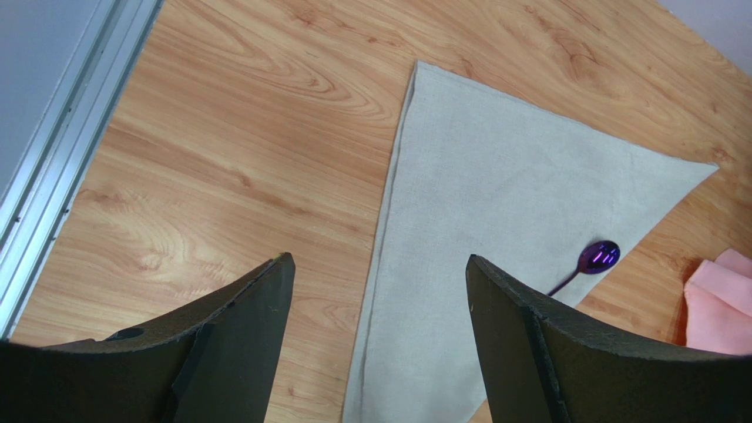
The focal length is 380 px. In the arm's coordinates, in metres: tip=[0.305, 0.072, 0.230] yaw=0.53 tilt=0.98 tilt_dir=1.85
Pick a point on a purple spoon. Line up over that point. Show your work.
Purple spoon: pixel (599, 257)
Where the gripper would land: (299, 249)
Offset right in the image ~ 0.355 m
Offset up in the image ~ -0.010 m
Image right, in the arm's axes = (cos(yaw), sin(yaw)) = (cos(0.53), sin(0.53)) = (0.863, 0.506)
Image up, in the arm's axes = (-sin(yaw), cos(yaw)) = (-0.506, 0.863)
Move = offset right * image right + offset up * image up = 0.355 * (0.863, 0.506) + (-0.010) * (-0.506, 0.863) = (0.311, 0.171) m
Goal = tip + move = (0.305, 0.072) + (0.311, 0.171) = (0.616, 0.243) m
Distance to move = sqrt(0.311**2 + 0.171**2) = 0.355 m
Lined up to begin with (within 0.02 m)? 0.355 >= 0.02, so no
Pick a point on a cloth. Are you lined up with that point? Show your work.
Cloth: pixel (515, 185)
Where the gripper would land: (299, 249)
Offset right in the image ~ 0.245 m
Offset up in the image ~ 0.073 m
Image right, in the arm's axes = (cos(yaw), sin(yaw)) = (cos(0.53), sin(0.53)) = (0.863, 0.506)
Image up, in the arm's axes = (-sin(yaw), cos(yaw)) = (-0.506, 0.863)
Move = offset right * image right + offset up * image up = 0.245 * (0.863, 0.506) + 0.073 * (-0.506, 0.863) = (0.174, 0.187) m
Goal = tip + move = (0.305, 0.072) + (0.174, 0.187) = (0.479, 0.259) m
Distance to move = sqrt(0.174**2 + 0.187**2) = 0.255 m
Lined up (within 0.02 m)? 0.255 >= 0.02, so no
